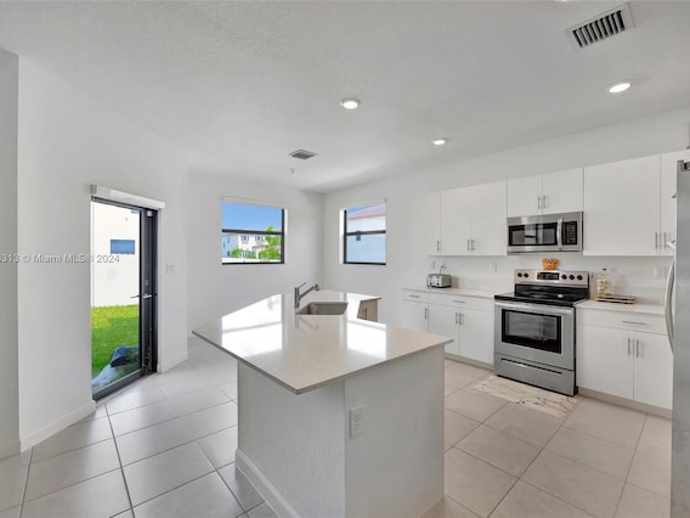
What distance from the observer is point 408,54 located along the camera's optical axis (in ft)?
7.02

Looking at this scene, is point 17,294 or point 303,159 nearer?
point 17,294

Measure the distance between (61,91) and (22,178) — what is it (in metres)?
0.80

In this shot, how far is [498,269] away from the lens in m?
4.16

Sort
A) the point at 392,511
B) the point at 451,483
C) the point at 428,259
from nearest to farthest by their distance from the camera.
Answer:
the point at 392,511, the point at 451,483, the point at 428,259

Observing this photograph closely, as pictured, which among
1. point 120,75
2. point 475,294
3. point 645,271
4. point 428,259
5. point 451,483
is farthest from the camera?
point 428,259

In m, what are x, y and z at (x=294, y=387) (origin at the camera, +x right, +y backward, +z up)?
(-0.18, -1.17, -0.46)

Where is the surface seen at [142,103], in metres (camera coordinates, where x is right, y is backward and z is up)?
(-1.76, -2.89, 1.35)

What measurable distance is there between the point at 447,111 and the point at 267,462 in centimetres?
307

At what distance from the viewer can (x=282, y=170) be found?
5039 mm

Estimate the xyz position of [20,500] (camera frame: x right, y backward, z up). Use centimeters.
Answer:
(-182, -188, -135)

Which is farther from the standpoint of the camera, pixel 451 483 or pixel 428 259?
pixel 428 259

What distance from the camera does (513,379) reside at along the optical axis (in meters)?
3.50

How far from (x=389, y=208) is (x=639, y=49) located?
12.1 ft

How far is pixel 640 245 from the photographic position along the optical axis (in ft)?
9.59

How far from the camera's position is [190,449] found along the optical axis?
2.35 m

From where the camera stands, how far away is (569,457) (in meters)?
2.18

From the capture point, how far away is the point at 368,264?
5.99 meters

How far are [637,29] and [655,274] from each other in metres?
2.25

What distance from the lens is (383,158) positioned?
4.43 m

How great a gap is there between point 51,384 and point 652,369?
484 centimetres

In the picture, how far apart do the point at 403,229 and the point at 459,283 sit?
1.29 meters
